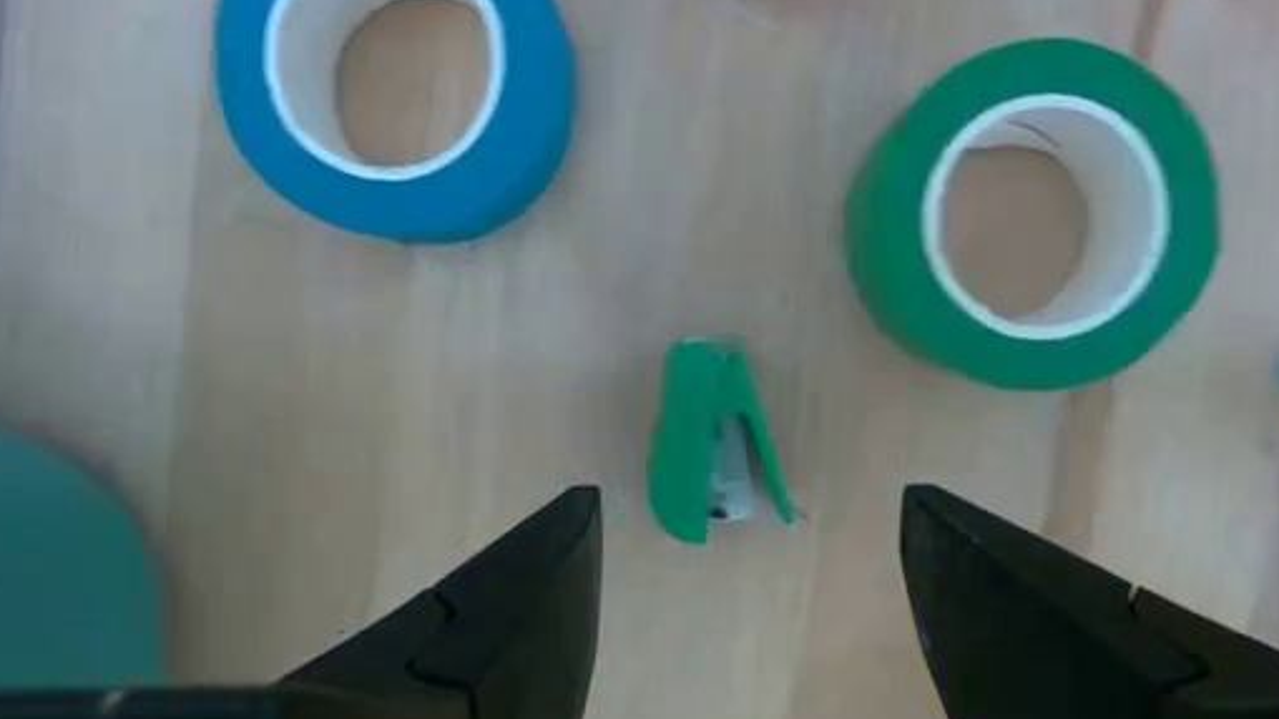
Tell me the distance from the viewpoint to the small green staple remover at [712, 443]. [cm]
roughly 15.5 centimeters
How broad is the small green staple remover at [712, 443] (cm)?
roughly 2.3 centimeters
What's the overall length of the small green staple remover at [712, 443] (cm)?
roughly 3.5 centimeters
